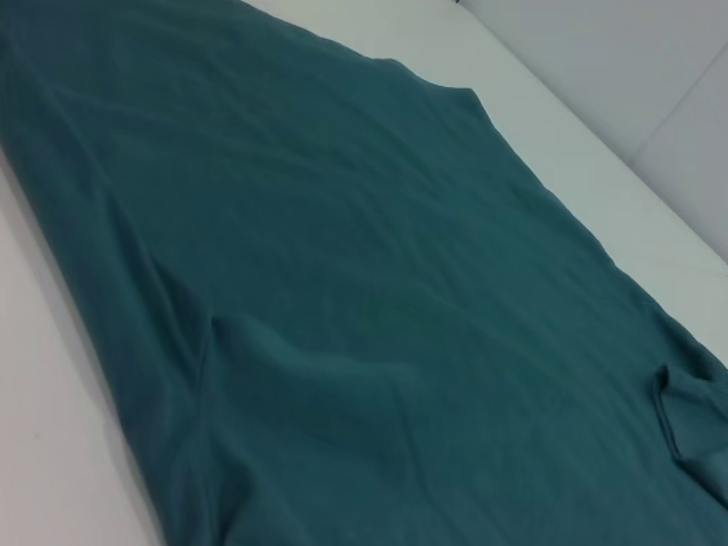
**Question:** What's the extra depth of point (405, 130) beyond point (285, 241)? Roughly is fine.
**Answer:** 245 millimeters

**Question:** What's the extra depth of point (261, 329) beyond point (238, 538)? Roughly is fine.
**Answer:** 94 millimeters

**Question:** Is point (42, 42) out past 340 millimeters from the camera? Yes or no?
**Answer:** yes

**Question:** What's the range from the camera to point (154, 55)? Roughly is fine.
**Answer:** 530 millimeters

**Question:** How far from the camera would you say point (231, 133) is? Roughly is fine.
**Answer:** 507 millimeters

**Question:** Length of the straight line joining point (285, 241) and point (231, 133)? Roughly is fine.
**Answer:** 100 millimeters

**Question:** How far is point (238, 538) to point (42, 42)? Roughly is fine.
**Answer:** 314 millimeters

